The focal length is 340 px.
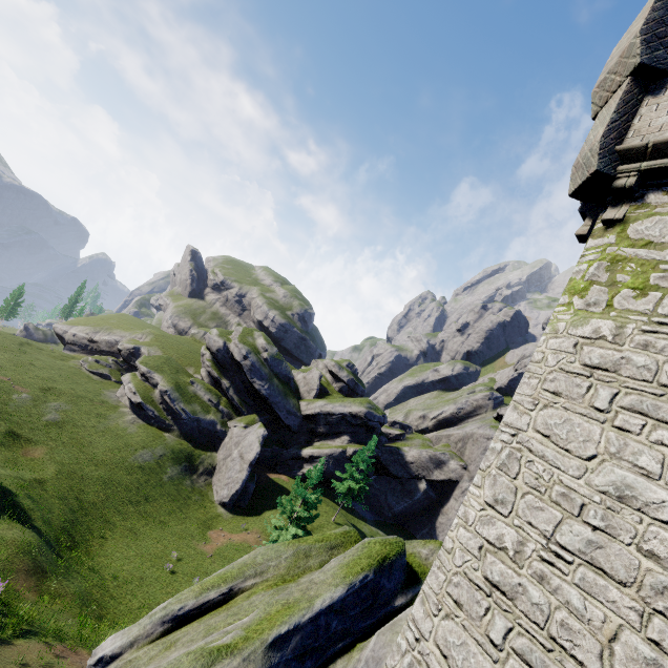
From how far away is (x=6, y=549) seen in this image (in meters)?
18.7

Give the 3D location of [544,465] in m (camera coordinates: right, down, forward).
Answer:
(3.23, 2.02, 5.17)

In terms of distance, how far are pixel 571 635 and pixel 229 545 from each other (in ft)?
109

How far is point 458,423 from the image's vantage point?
2334 inches

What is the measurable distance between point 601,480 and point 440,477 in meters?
46.9

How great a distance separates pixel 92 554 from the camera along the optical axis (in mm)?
24171

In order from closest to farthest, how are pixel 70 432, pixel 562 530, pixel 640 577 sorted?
1. pixel 640 577
2. pixel 562 530
3. pixel 70 432

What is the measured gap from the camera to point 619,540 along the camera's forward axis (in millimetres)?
4274

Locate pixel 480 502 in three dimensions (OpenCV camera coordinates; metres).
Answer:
(2.44, 2.81, 5.62)

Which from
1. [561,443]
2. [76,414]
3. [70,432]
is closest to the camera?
[561,443]

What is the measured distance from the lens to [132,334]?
54.7m

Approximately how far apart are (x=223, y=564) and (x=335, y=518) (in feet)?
46.1

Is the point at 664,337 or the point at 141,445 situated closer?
the point at 664,337

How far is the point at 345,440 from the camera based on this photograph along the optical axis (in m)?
44.8

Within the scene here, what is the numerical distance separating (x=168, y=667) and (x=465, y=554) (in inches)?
246

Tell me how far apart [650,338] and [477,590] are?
455 centimetres

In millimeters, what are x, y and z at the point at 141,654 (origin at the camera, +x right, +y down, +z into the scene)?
(-4304, 7152, 7519)

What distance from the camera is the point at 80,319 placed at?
190 feet

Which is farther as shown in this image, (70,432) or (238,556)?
(70,432)

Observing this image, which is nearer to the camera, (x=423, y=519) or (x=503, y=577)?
(x=503, y=577)

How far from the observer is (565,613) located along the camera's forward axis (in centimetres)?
433

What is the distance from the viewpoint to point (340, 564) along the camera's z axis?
28.7 feet

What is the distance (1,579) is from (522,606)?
24601 mm
